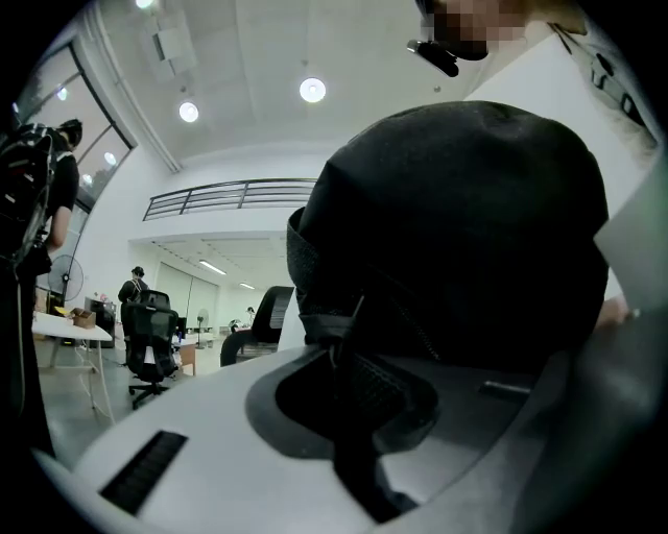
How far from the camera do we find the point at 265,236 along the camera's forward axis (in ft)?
8.402

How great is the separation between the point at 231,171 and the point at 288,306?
410.5 cm

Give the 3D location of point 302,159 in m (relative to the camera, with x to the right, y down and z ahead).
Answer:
(-0.806, -2.551, 3.269)

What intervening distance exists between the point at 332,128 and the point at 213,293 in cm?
680.6

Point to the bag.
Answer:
(458, 239)

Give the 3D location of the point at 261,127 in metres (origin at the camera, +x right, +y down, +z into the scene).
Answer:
(-1.855, -3.453, 2.936)

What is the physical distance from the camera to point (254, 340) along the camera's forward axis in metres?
0.387

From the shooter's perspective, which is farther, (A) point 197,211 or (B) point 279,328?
(A) point 197,211

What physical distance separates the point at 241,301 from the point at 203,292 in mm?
1505

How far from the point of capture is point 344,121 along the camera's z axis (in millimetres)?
3211

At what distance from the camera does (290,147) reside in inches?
128.72

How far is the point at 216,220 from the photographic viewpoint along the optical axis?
7.536ft

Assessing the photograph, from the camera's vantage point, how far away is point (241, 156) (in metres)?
3.116

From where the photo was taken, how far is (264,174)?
297.0 cm

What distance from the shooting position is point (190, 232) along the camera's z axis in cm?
218.8

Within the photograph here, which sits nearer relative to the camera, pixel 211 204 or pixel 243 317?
pixel 211 204

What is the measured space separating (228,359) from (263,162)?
4132 millimetres

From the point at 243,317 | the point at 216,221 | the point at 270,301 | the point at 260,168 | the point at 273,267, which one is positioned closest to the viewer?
the point at 270,301
